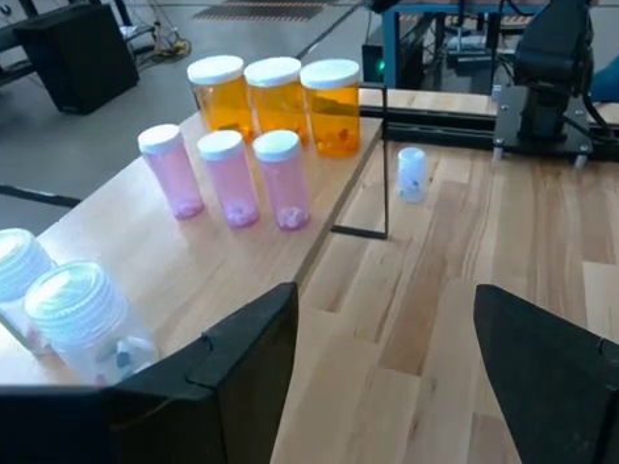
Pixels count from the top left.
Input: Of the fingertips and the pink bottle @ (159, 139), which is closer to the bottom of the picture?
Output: the fingertips
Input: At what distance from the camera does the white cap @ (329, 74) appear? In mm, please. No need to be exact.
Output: 315 millimetres
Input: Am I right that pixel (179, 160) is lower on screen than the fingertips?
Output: no
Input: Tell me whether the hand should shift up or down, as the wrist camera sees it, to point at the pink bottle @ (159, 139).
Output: up
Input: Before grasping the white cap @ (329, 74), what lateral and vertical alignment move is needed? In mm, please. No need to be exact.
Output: 31 millimetres to the left; 57 millimetres up
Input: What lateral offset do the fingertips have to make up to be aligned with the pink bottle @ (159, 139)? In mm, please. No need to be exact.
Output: 135 millimetres to the left
